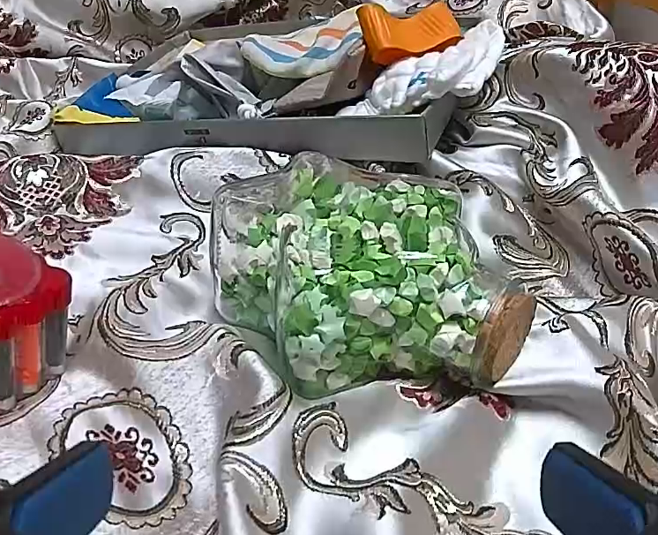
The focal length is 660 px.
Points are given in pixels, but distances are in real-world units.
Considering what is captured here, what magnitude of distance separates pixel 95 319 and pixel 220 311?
2.50 inches

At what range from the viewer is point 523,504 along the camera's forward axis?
0.678ft

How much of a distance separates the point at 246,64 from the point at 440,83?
0.573ft

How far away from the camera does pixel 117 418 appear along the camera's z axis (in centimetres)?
24.2

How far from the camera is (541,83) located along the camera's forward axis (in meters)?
0.42

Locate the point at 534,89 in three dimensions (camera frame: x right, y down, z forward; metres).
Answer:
(0.141, -0.125, 0.428)

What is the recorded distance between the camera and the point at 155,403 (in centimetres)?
25.2

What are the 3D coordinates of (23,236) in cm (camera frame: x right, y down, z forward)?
(-18.6, -2.2, 37.2)

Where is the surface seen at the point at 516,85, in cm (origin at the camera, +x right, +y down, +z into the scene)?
(12.9, -12.8, 43.4)

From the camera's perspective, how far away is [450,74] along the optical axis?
371mm

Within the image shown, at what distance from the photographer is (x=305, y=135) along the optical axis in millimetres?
382

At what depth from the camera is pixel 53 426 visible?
23.5 centimetres

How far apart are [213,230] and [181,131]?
93 millimetres

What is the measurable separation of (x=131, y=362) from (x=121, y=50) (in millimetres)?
518

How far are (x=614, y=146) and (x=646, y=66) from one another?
0.197 ft

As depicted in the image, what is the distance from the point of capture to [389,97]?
398 millimetres

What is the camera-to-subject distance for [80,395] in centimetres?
25.5
